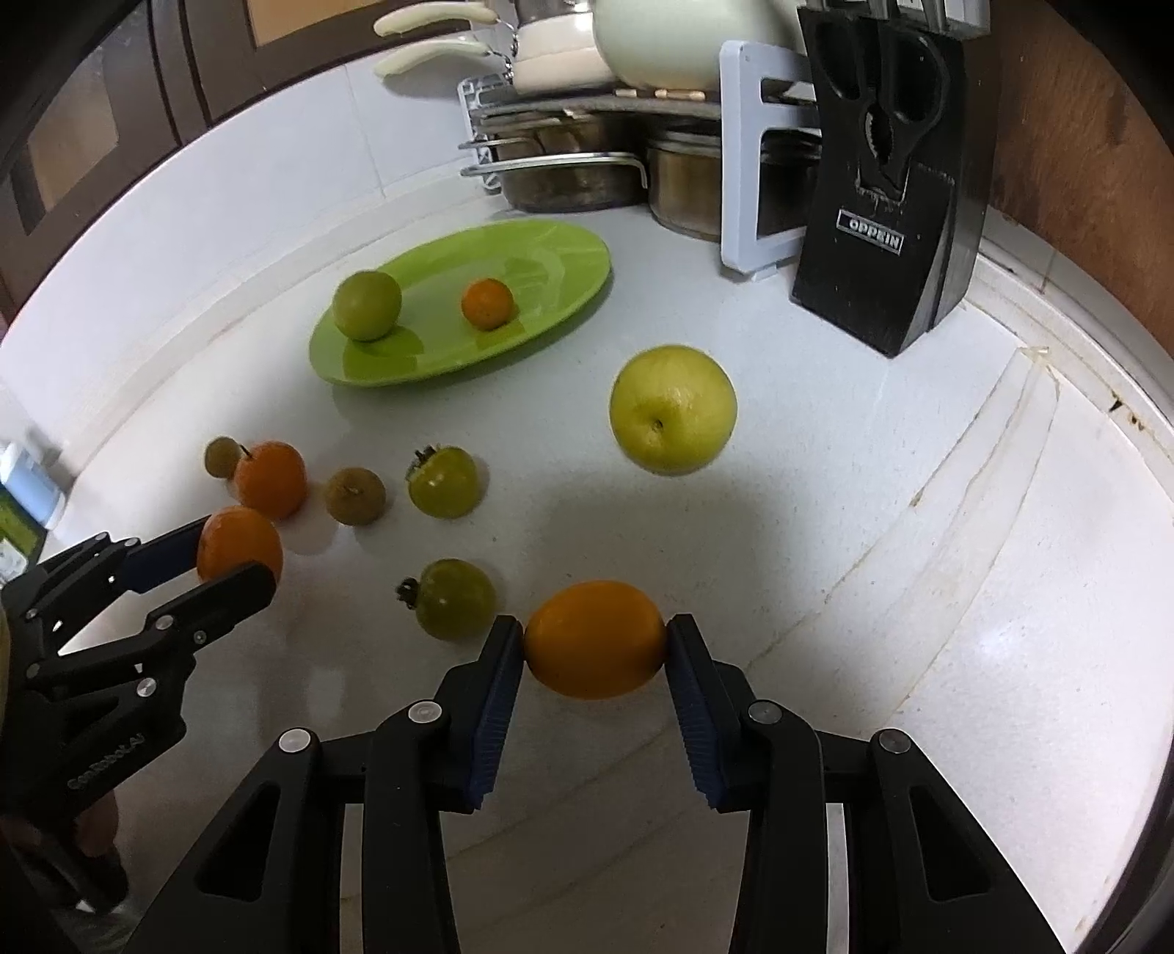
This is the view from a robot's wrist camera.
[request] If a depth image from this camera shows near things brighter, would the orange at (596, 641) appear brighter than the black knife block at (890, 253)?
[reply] yes
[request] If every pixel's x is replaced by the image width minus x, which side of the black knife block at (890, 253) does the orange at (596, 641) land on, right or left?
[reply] right
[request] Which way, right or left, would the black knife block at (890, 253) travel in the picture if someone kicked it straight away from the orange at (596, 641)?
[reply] right
